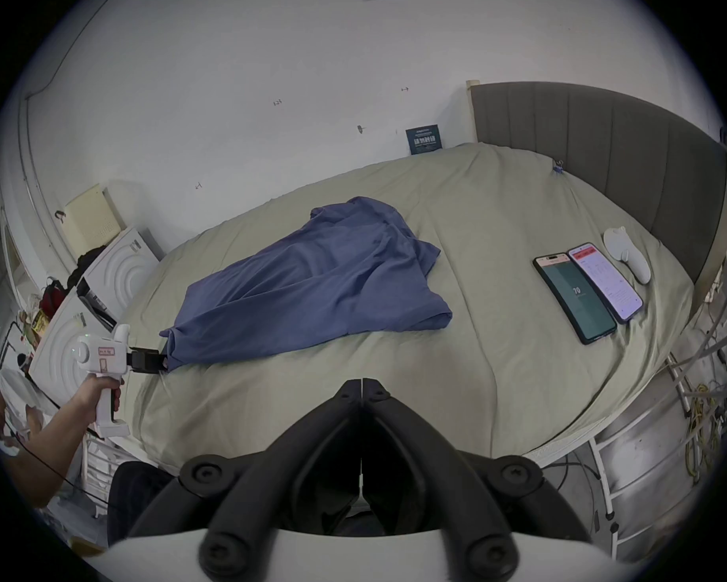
depth check: point (463, 207) beyond point (504, 252)? -> Yes.
Camera distance of point (188, 412) (millimetres)? Answer in a sentence. -> The depth is 267 mm.
Who is nearer to the camera, point (340, 368) or point (304, 437)? Tell me briefly. -> Point (304, 437), I think.
Depth check: which is nearer the camera, point (376, 112) or point (510, 434)? Tell me briefly. -> Should be point (510, 434).
